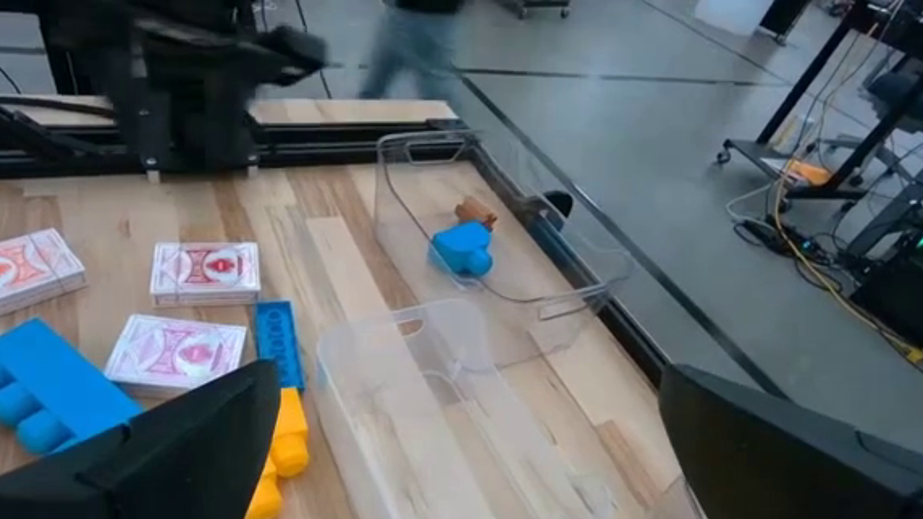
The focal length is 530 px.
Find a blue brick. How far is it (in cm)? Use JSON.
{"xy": [273, 312], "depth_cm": 46.8}
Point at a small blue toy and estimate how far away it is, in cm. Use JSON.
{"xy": [47, 393], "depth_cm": 35.1}
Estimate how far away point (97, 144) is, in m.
0.60
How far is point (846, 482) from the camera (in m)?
0.07
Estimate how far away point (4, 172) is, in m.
0.53
